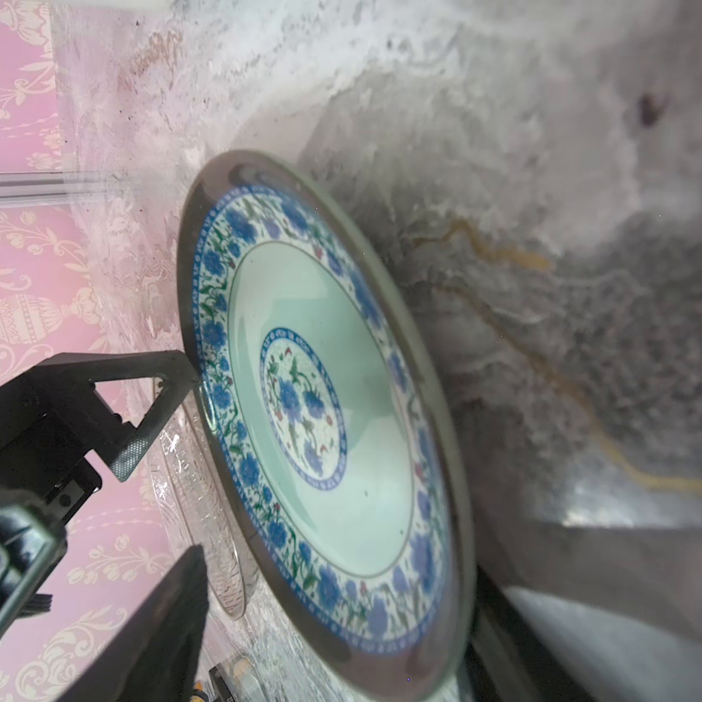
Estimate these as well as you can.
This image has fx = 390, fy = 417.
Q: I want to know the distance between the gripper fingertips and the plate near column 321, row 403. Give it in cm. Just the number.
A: 4.2
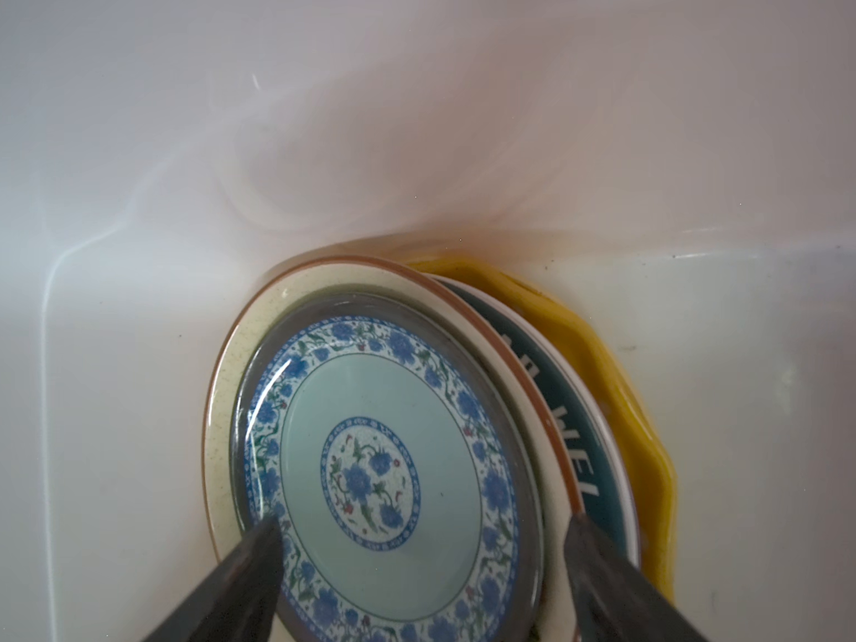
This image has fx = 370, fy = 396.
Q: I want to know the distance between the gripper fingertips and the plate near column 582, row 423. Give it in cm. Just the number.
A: 6.3
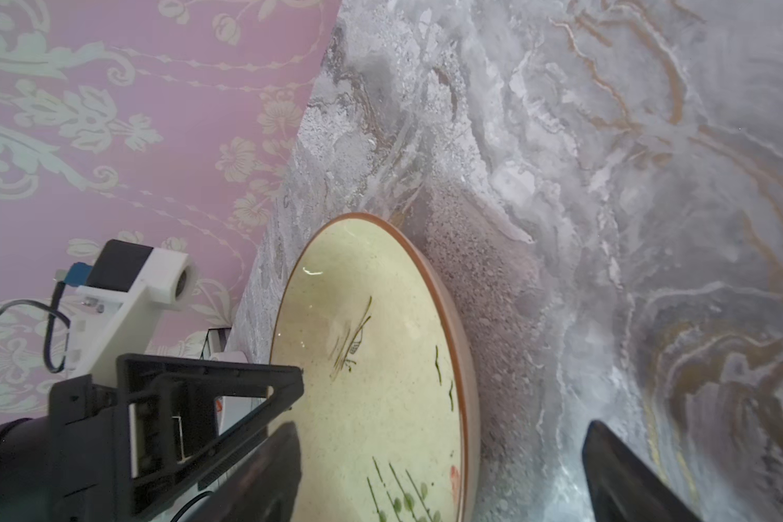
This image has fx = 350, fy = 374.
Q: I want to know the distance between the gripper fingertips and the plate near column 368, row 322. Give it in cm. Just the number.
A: 12.1
